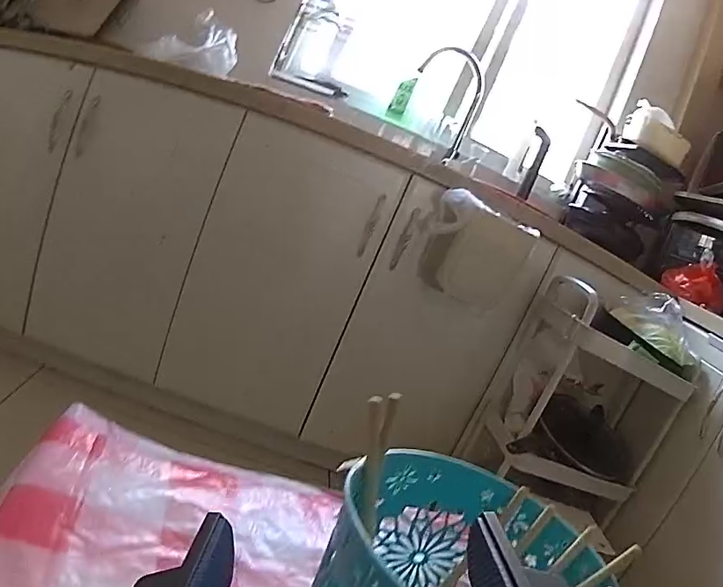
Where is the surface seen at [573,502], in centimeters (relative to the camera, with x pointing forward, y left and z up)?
(109.3, -48.5, -45.4)

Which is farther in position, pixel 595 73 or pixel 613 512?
pixel 595 73

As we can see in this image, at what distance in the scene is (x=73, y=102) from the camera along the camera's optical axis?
1.03 metres

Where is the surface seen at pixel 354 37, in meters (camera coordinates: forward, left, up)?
(1.627, 0.016, 0.840)

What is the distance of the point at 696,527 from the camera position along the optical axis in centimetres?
87.2

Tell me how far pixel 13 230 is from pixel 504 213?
1.11 meters

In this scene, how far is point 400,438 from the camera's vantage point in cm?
127.0

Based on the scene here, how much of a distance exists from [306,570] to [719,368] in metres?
1.05

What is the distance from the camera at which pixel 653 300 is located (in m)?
1.06

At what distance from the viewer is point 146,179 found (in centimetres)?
108.8

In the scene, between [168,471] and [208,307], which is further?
[208,307]

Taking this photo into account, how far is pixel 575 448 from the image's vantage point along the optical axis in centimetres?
109.5

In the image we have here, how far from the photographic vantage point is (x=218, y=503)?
37.8 cm

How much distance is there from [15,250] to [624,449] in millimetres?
1521

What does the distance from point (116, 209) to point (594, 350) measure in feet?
3.37

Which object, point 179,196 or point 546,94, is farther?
point 546,94

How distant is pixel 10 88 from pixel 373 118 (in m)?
1.05

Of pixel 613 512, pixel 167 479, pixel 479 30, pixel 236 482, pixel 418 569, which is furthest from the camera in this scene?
pixel 479 30

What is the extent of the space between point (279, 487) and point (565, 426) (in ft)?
2.89

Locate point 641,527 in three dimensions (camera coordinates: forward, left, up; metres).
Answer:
(1.016, -0.639, -0.497)

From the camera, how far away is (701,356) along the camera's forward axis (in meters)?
1.06

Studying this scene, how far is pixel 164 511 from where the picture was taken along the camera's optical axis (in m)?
0.34

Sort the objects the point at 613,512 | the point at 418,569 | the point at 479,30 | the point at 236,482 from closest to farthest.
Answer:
the point at 418,569 < the point at 236,482 < the point at 613,512 < the point at 479,30
